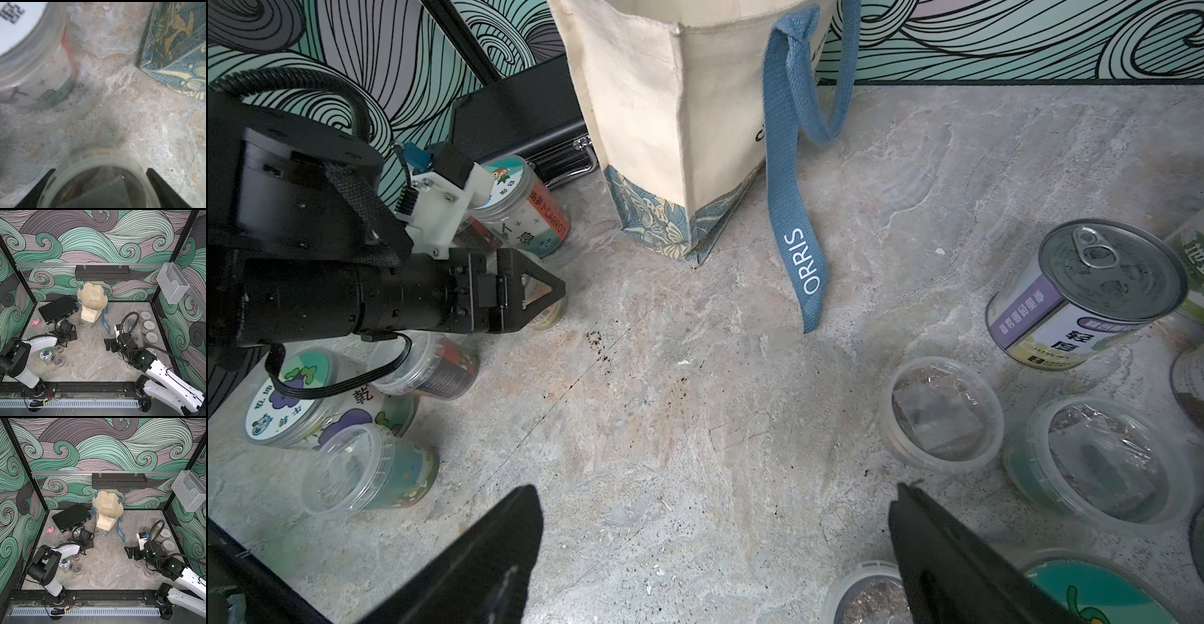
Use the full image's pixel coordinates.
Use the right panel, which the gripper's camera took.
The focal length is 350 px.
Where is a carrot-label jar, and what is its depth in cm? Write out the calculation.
Location: (521, 205)
Opposite edges: (493, 234), (542, 183)
Apparent span = √((542 - 493)² + (234 - 183)²) = 71 px
Physical span ≈ 8.2 cm
Distance from the camera = focal length · physical span / apparent span = 350 · 8.2 / 71 = 40.4 cm
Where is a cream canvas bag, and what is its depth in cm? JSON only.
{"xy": [681, 108], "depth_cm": 24.7}
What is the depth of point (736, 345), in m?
0.344
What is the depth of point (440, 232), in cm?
28.5
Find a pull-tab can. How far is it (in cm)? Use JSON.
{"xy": [1092, 287], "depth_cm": 22.9}
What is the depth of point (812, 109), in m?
0.273
